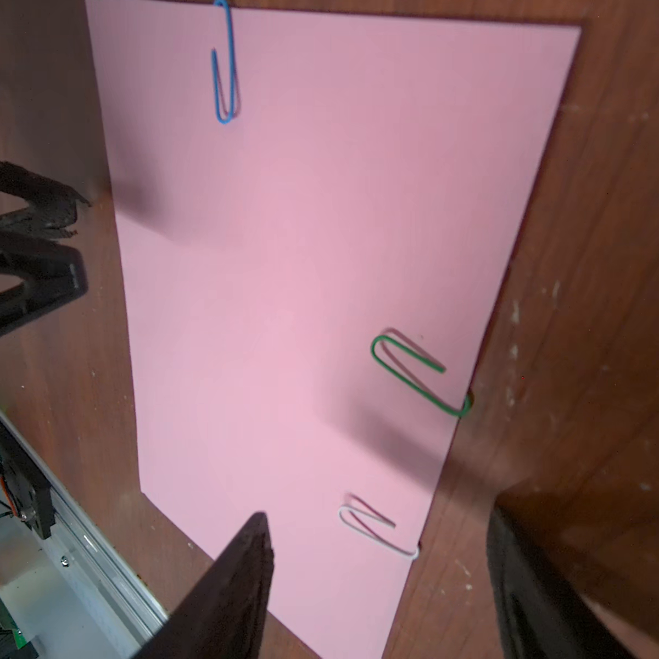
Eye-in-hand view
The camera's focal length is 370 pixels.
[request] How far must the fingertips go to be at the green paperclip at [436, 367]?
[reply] Approx. 0.042 m.
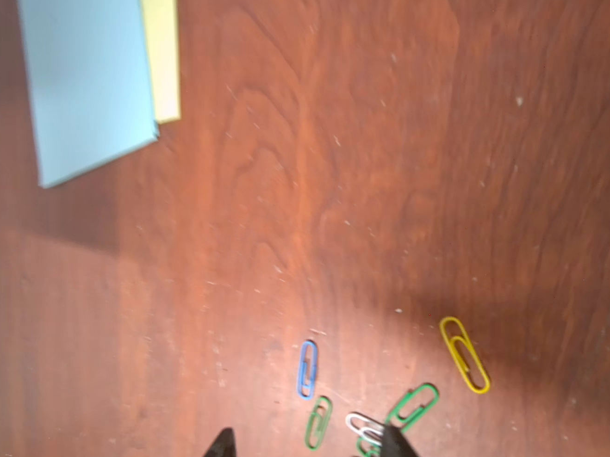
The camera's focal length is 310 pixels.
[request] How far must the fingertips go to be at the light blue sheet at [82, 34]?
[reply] Approx. 0.284 m.
